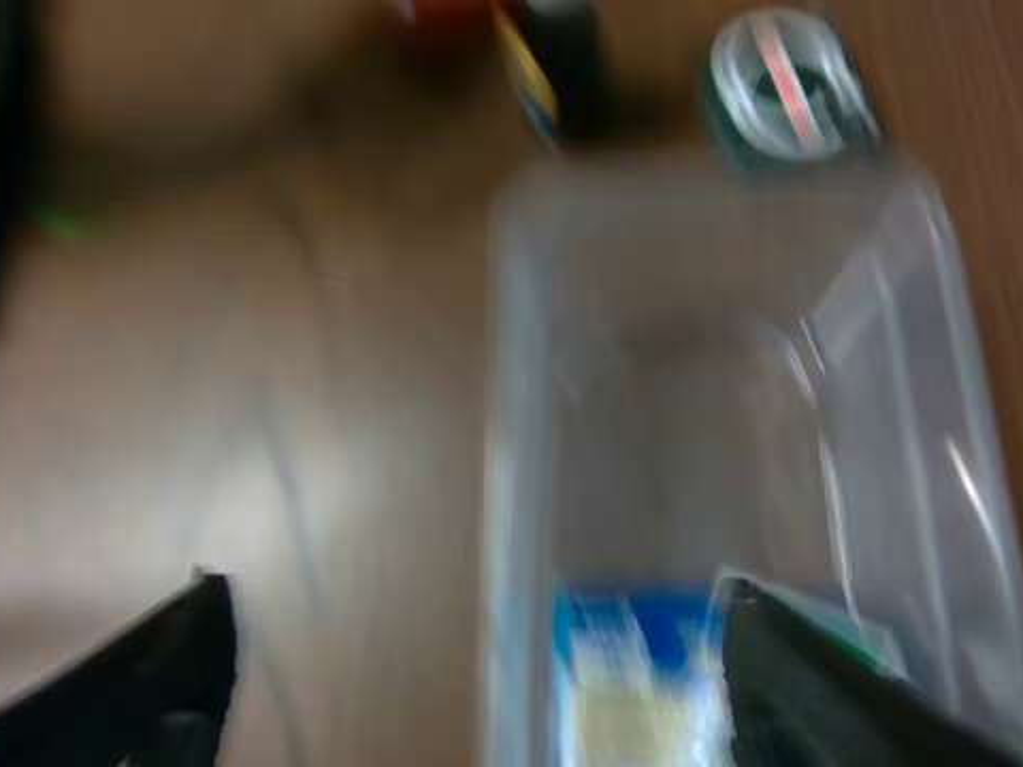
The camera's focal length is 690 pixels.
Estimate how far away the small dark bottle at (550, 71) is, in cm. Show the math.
Real size ≈ 4.0 cm
Edge pixels: (511, 80), (603, 60)
Apparent size = √((603 - 511)² + (80 - 60)²) = 94 px
Depth = focal length · real size / apparent size = 690 · 4.0 / 94 = 29.4 cm
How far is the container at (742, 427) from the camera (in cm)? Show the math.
Real size ≈ 19.9 cm
Edge pixels: (492, 462), (1001, 460)
Apparent size = √((1001 - 492)² + (462 - 460)²) = 509 px
Depth = focal length · real size / apparent size = 690 · 19.9 / 509 = 27.0 cm
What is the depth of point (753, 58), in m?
0.303
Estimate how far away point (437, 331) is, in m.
0.321
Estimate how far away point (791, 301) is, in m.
0.297
